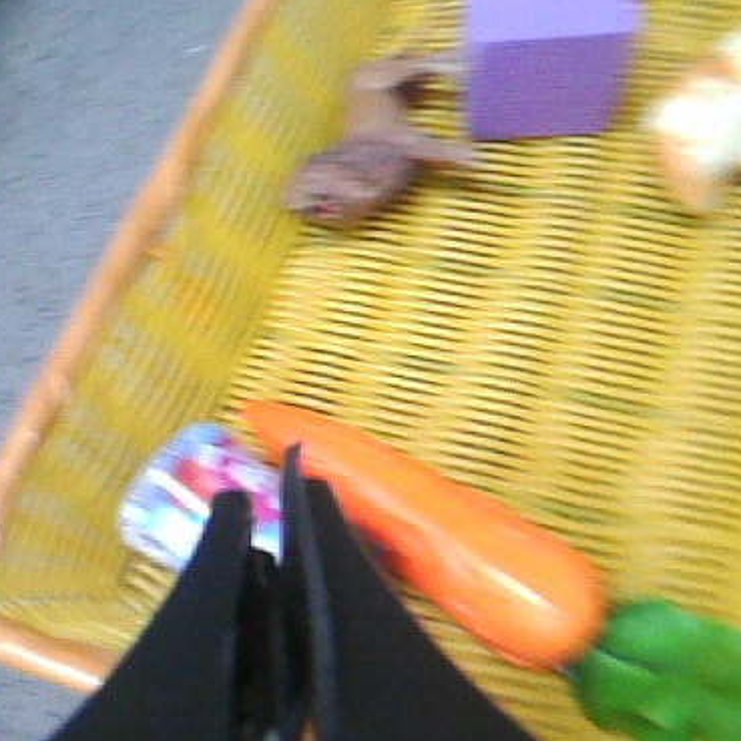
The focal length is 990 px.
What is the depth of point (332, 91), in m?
0.439
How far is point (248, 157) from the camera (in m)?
0.401
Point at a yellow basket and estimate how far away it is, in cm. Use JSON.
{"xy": [671, 384], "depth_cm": 36.6}
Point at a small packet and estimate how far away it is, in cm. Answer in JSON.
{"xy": [203, 464], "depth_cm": 30.5}
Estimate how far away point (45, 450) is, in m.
0.311
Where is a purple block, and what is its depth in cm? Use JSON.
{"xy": [555, 15], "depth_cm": 38.5}
